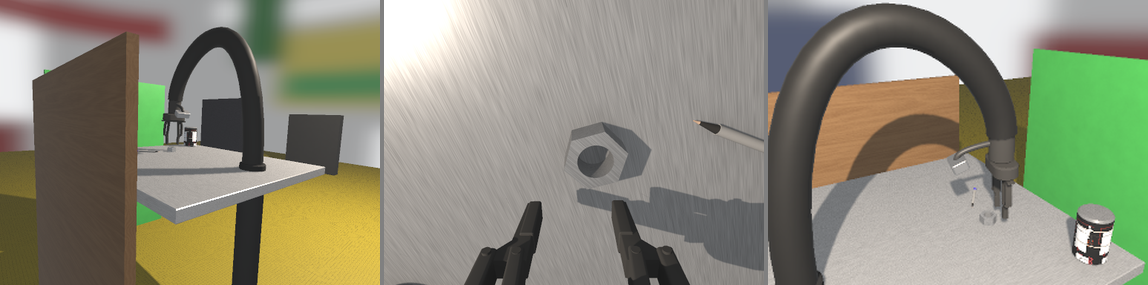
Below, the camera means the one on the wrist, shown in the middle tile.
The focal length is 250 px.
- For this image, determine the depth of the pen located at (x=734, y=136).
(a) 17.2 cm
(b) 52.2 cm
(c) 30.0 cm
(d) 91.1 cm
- a
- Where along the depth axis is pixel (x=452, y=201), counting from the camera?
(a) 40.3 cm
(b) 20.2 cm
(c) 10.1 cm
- b
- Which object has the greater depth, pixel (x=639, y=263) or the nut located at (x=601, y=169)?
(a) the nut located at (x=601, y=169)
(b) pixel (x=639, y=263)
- a
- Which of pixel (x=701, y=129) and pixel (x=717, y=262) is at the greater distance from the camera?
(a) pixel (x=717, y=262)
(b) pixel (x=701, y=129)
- a
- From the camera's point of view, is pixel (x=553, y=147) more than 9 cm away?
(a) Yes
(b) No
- a
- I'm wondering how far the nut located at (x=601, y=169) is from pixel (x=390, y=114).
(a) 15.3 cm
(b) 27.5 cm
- a
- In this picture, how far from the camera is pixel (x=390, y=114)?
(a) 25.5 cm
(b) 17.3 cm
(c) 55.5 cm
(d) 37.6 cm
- b
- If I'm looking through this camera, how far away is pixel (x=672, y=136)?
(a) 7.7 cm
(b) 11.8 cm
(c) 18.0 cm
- c
